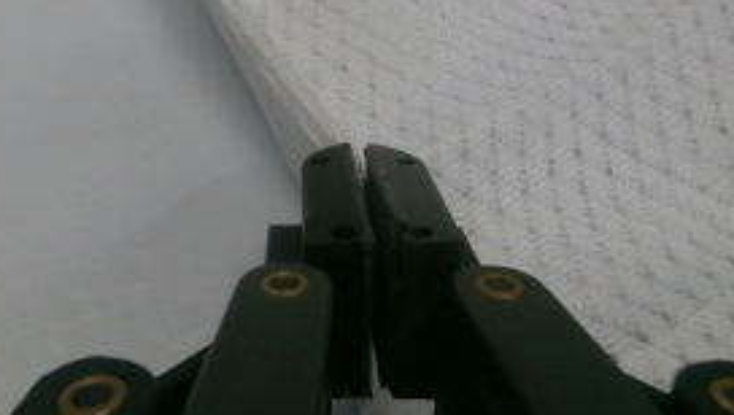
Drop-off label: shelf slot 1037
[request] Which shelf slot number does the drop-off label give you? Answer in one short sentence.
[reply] The label gives shelf slot 1037.
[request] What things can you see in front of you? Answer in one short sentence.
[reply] I can see my black gripper, a white textured item that looks like fabric, and a plain pale surface.
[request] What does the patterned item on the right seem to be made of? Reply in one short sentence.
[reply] It seems to be made of woven or knitted fabric.
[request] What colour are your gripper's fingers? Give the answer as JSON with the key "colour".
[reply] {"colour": "black"}
[request] ok so point 82,101 and point 341,206, which one is further away from the camera in this shot
Answer in a sentence.
[reply] Of point 82,101 and point 341,206, the more distant from the viewpoint is point 82,101.
[request] At what distance from the camera does point 217,125 appear? A rough figure will do. Tell me briefly.
[reply] Along the camera's viewing axis, point 217,125 is 12 cm out.
[request] Which is further off, point 665,187 or point 63,297? Answer in a sentence.
[reply] Seen from the camera, of point 665,187 and point 63,297 the further one is point 665,187.
[request] Is the point at 622,90 less than 20 cm from the camera? Reply YES or NO.
[reply] YES
